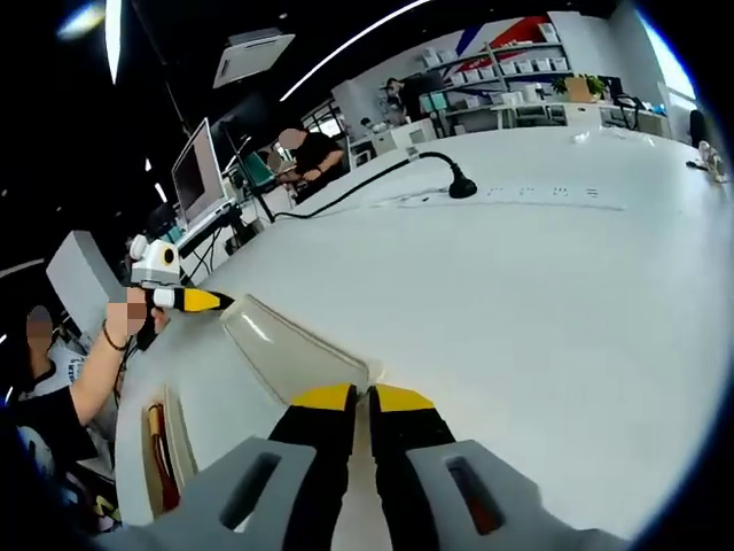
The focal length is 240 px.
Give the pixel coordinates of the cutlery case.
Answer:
[159,454]

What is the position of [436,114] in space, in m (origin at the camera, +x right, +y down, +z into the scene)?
(1.158, -2.562, 3.142)

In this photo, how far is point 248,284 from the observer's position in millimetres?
342

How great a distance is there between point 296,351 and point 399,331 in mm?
81

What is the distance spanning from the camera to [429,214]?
275 millimetres

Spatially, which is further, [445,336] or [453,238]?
[453,238]

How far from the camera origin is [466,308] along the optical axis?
0.468ft

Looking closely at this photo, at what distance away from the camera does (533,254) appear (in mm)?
149

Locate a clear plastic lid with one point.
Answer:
(287,346)

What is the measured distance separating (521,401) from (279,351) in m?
0.174

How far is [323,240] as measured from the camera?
13.70 inches

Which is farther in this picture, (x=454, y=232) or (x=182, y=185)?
(x=182, y=185)

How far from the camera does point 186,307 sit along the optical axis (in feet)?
0.701

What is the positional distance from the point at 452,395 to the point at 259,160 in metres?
1.928

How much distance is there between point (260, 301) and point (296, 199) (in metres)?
2.031

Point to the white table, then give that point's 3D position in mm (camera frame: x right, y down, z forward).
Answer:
[552,288], at (119, 9, 119)

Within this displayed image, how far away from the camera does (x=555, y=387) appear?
0.251ft

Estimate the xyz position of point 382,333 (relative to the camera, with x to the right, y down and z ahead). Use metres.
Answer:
(0.012, 0.039, 0.157)

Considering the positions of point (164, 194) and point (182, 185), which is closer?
point (182, 185)

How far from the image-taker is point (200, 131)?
1.473 ft
